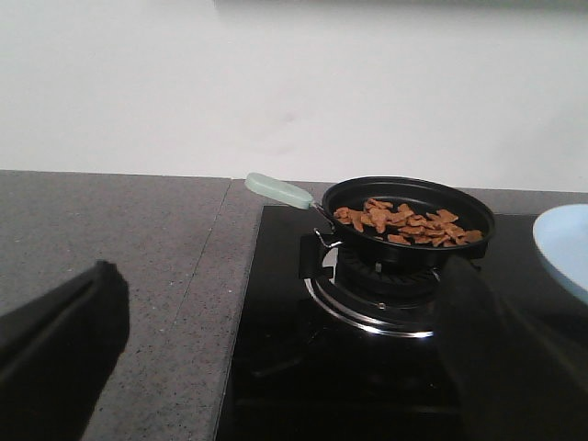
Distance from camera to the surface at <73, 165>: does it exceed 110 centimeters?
No
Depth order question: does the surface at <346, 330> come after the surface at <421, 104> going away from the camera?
No
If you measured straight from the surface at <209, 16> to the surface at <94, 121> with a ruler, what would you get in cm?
Approximately 24.0 centimeters
